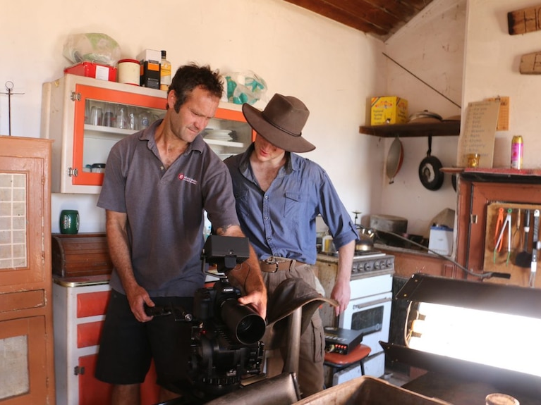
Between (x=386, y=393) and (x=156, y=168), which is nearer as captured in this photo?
(x=386, y=393)

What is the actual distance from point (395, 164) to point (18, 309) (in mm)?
3415

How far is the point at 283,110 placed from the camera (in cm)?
213

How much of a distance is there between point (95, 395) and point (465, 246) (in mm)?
2642

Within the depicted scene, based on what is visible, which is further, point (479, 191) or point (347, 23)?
point (347, 23)

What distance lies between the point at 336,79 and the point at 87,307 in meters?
2.91

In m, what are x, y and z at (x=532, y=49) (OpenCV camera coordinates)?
(1.77, -1.04, 3.22)

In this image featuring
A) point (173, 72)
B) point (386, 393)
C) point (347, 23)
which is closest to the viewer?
point (386, 393)

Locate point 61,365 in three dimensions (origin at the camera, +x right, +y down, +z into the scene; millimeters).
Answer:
(-998, 780, 2201)

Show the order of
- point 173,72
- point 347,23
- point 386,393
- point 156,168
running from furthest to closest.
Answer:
point 347,23 > point 173,72 > point 156,168 > point 386,393

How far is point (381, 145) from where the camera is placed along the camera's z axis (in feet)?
15.2

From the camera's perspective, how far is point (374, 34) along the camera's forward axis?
4.44m

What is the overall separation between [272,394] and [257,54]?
3022mm

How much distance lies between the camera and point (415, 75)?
4.32 m

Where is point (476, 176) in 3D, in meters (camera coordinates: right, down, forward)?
(1.44, -0.18, 3.33)

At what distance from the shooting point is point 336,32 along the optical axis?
4108 mm

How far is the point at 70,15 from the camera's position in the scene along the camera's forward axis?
2515mm

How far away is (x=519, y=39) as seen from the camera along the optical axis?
10.7ft

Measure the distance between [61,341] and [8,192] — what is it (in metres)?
0.74

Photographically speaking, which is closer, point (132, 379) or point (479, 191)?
point (132, 379)

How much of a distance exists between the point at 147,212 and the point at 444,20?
3474 millimetres

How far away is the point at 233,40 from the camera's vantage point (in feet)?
10.9

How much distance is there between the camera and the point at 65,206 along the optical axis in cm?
256
